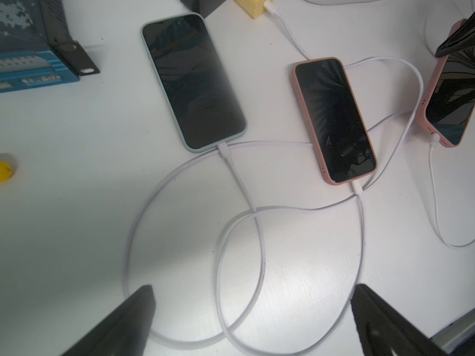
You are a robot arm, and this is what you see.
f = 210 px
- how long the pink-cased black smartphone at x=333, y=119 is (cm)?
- 15.0 centimeters
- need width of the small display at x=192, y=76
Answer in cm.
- 6.9 centimeters
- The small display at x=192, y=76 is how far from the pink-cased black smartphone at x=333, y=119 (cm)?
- 17.2 centimeters
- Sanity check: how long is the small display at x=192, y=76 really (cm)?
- 14.5 centimeters
